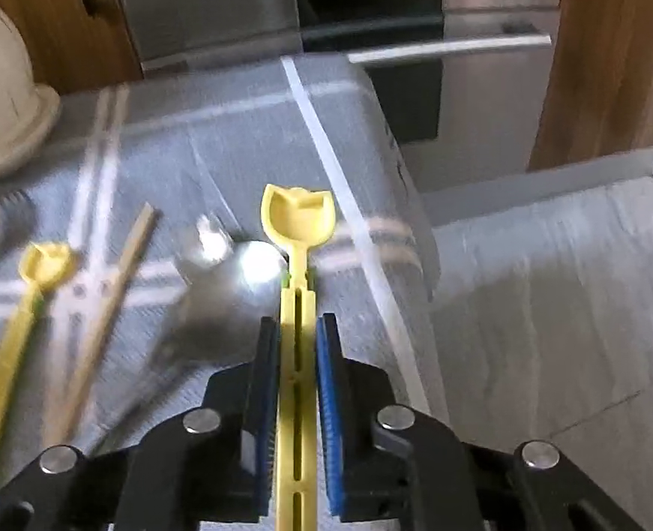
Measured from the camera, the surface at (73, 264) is 8 inches away.
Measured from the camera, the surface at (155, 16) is 18 inches away.
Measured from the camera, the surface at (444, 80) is 23 inches away.
